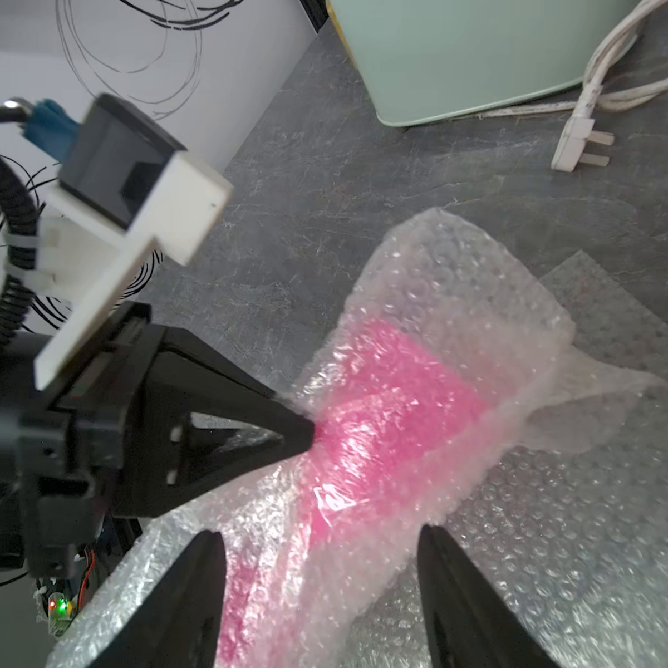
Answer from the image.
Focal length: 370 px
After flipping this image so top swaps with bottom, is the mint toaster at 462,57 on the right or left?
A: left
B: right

B

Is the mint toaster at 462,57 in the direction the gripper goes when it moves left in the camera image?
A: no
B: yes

A

